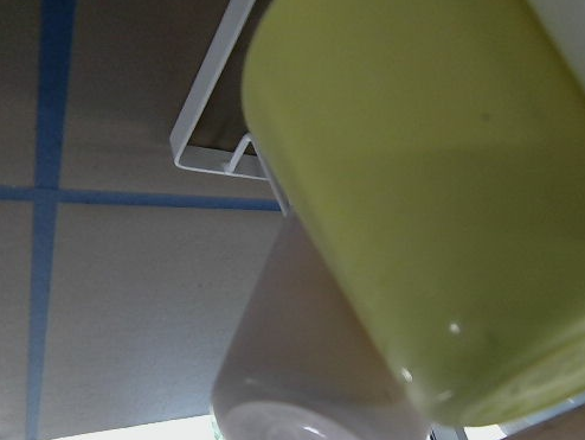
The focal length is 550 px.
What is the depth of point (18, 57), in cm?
19.0
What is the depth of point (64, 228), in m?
0.276
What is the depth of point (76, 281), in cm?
32.1
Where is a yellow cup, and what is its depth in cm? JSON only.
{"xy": [496, 243], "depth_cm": 8.3}
